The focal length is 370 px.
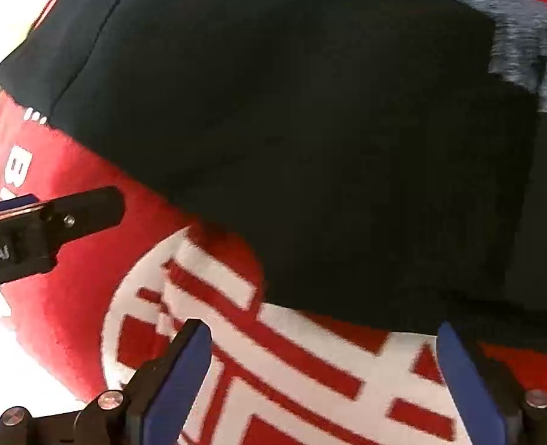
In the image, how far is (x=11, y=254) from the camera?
0.110m

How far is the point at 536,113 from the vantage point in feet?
0.475

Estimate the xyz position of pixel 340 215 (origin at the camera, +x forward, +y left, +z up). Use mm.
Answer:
(176, -32, 3)

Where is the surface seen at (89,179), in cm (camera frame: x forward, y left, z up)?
(24.0, 13.3, 3.0)

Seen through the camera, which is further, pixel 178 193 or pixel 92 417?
pixel 178 193

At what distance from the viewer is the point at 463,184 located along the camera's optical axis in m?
0.157

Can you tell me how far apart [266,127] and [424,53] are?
0.311 feet

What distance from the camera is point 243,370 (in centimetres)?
20.6

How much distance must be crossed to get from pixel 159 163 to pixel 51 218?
0.090 m

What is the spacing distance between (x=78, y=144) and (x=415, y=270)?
0.790ft

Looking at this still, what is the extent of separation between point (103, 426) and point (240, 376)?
150 mm

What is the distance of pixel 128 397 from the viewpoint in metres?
0.078

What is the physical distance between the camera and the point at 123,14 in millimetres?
223

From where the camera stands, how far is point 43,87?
233 mm

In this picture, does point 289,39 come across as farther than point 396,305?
Yes

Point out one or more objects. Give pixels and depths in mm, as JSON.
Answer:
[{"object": "round white emblem", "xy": [284, 420], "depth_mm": 192}]

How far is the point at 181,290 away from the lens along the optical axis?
0.229 metres

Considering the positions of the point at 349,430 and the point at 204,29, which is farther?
the point at 204,29
